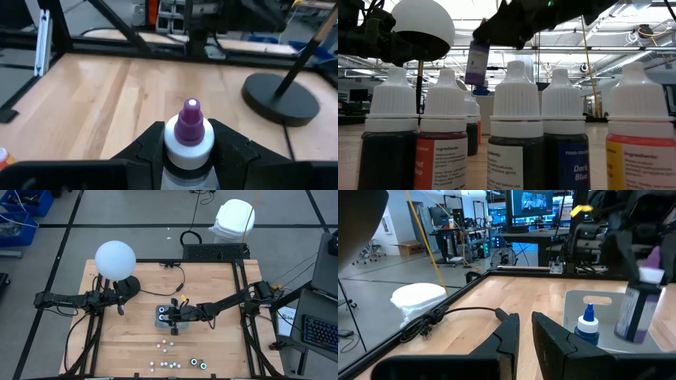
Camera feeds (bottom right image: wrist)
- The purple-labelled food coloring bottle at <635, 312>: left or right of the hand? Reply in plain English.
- Measured against the claw, the purple-labelled food coloring bottle at <635, 312> lies right.
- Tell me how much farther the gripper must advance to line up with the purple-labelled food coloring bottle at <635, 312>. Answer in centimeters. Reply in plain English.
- The remaining forward travel before the fingers are even with the purple-labelled food coloring bottle at <635, 312> is 9.8 centimeters.
